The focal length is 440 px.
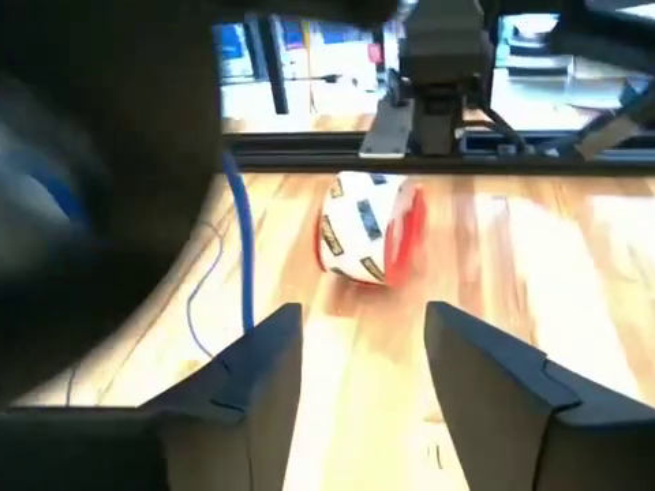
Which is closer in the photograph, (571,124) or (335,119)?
(571,124)

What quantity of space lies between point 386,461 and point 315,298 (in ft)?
0.474

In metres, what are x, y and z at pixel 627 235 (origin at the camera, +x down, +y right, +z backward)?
(-0.009, 0.258, -0.386)

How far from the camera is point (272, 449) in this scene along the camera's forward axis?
0.073m

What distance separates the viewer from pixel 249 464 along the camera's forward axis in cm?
6.0

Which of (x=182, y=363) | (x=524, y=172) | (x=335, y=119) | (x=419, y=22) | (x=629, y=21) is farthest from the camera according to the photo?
(x=335, y=119)

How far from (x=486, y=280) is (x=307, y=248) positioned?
0.160 metres

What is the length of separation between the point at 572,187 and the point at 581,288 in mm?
150

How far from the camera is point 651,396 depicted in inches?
10.58

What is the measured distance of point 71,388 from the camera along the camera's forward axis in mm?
314

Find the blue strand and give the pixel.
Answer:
(247,235)

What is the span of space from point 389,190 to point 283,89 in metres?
1.889

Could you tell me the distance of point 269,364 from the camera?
7.2 centimetres

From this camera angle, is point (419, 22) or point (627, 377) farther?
point (419, 22)

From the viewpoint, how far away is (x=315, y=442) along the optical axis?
0.266 m

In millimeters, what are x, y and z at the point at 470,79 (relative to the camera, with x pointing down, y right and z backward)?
(-162, 139, -436)

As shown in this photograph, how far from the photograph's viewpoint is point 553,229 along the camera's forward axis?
0.401m

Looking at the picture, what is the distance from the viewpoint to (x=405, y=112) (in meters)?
0.579
